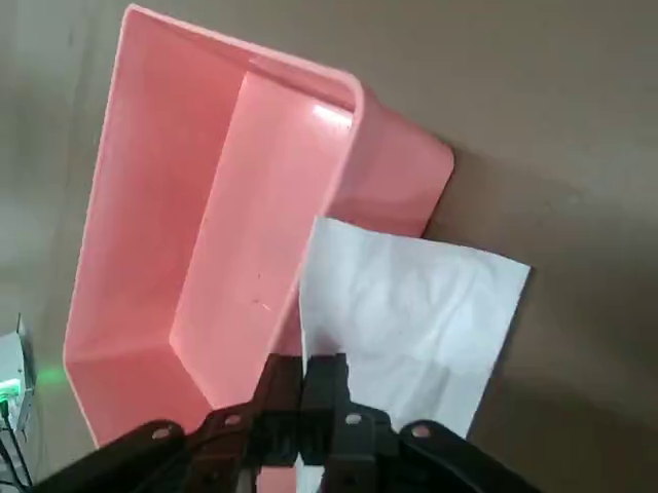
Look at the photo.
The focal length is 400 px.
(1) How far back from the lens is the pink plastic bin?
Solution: roughly 37.2 centimetres
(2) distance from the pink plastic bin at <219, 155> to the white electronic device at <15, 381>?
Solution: roughly 80.0 centimetres
